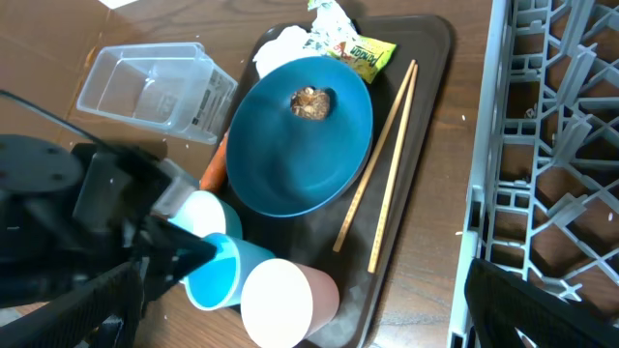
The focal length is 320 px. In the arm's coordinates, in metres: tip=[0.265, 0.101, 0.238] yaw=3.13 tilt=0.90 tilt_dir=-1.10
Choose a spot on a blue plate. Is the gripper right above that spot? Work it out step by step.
Blue plate: pixel (295, 156)
Where the gripper would land: (436, 284)
Gap right in the image ≈ -0.155 m
Gap up in the image ≈ 0.158 m
Image right, in the arm's axes = (cos(yaw), sin(yaw)) = (cos(3.13), sin(3.13)) = (-1.000, 0.012)
Image up, in the arm's axes = (-sin(yaw), cos(yaw)) = (-0.012, -1.000)
Move = gap right · image right + gap up · image up = -0.155 · (-1.000, 0.012) + 0.158 · (-0.012, -1.000) = (0.153, -0.160) m
Goal = tip + move = (0.265, 0.101) + (0.153, -0.160) = (0.418, -0.059) m
Distance to move = √(0.153² + (-0.160)²) = 0.221 m
Lined up (within 0.02 m)? 0.221 ≥ 0.02, so no
